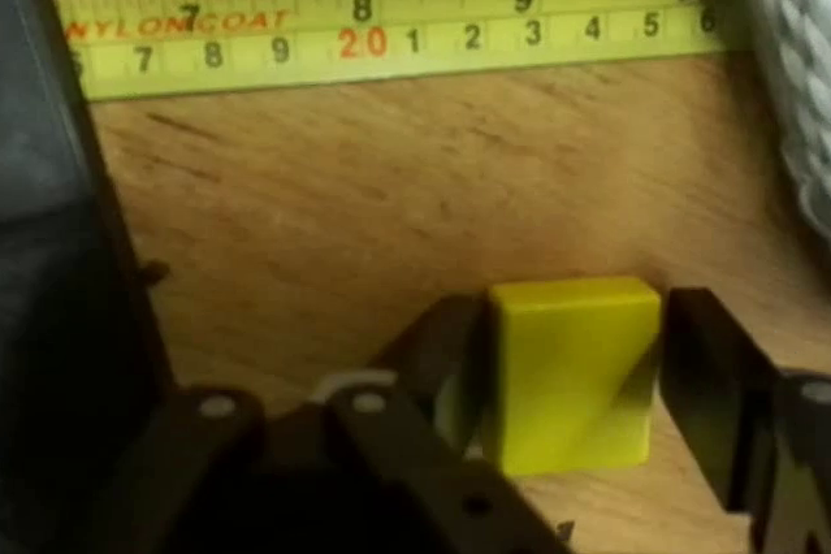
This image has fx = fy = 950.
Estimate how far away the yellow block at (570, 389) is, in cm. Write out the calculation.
True span ~ 3.3 cm
Edge pixels: (567, 470), (576, 280)
Span in the image = sqrt((576 - 567)**2 + (470 - 280)**2) = 190 px
Distance from the camera = focal length * true span / span in the image = 950 * 3.3 / 190 = 16.5 cm
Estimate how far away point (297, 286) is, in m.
0.153
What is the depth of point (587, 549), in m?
0.183
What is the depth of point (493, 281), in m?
0.160
